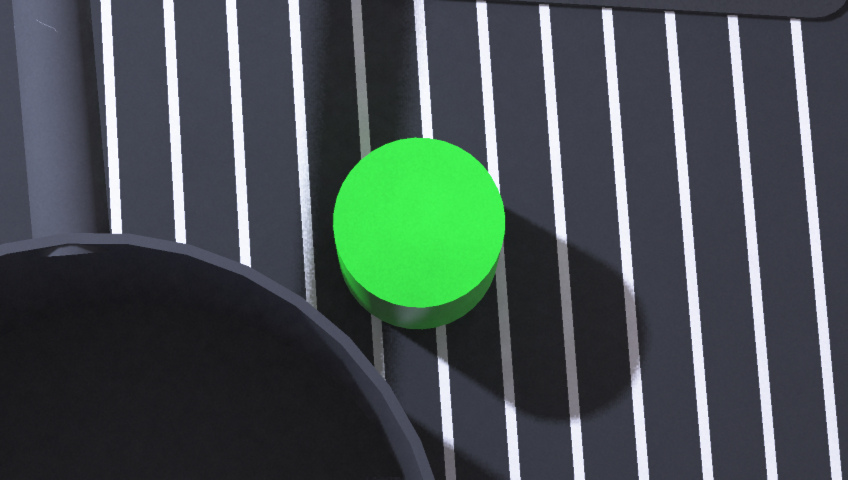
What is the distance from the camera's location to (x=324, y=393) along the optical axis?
81.1 centimetres

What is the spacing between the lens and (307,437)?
809 millimetres

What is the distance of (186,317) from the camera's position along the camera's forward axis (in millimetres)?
815

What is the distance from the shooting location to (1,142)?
32.56 inches

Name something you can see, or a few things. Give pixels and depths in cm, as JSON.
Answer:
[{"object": "cylinder", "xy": [418, 232], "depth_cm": 76.5}]

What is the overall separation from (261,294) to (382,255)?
0.06 m

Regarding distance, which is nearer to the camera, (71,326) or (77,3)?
(77,3)

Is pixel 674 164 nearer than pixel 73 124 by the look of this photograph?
No

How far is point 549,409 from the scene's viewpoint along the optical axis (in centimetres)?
81.5

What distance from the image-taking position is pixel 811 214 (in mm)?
825

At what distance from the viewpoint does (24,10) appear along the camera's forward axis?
70.6cm

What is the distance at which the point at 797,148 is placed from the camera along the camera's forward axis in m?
0.83

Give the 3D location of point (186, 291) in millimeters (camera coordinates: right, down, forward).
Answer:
(-73, 16, 777)

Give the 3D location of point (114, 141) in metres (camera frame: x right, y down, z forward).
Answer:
(-0.101, -0.032, 0.827)

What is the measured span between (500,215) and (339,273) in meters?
0.08

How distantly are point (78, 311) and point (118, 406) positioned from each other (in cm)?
3.3
